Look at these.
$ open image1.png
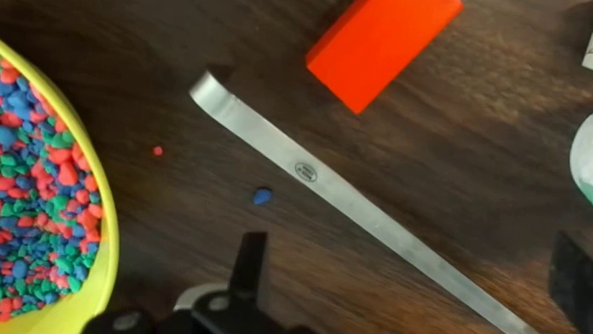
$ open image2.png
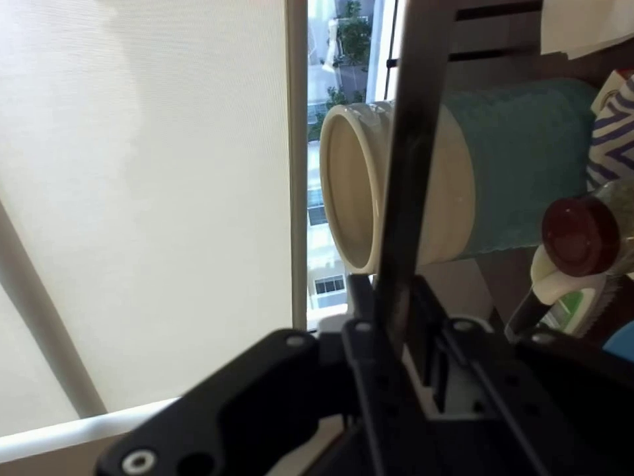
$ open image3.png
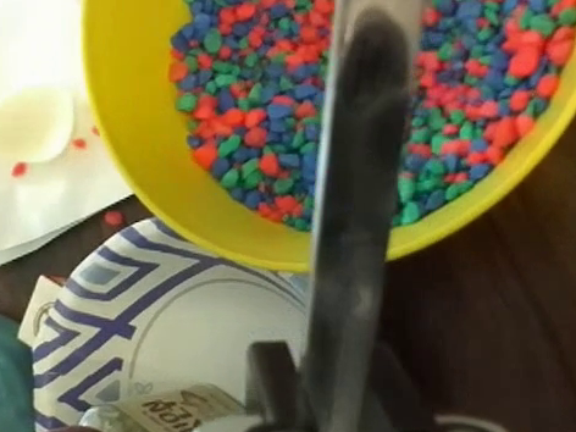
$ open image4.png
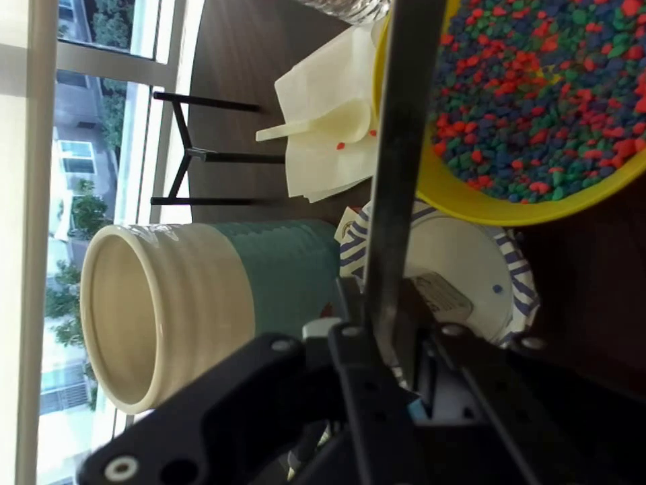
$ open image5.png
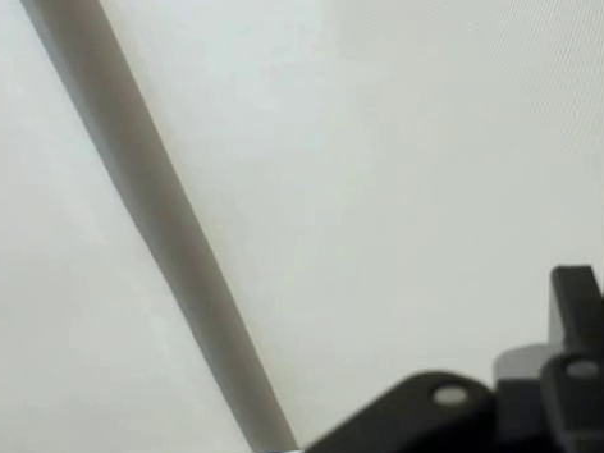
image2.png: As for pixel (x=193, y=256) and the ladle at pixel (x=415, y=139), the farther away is pixel (x=193, y=256).
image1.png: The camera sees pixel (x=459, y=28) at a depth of 23 cm.
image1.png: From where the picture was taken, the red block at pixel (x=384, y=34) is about 21 cm away.
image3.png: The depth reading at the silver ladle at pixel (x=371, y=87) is 13 cm.
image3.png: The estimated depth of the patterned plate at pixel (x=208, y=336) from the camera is 35 cm.
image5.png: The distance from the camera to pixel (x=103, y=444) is 156 cm.
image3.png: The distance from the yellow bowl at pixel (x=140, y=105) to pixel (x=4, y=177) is 11 cm.
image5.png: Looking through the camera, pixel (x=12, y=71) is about 109 cm away.
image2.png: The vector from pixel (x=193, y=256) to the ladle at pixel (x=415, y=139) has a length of 109 cm.
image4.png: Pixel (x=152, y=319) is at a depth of 40 cm.
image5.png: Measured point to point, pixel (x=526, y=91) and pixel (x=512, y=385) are 102 cm apart.
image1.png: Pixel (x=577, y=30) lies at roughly 23 cm from the camera.
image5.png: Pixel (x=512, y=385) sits 13 cm from the camera.
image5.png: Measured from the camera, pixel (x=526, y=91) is 111 cm away.
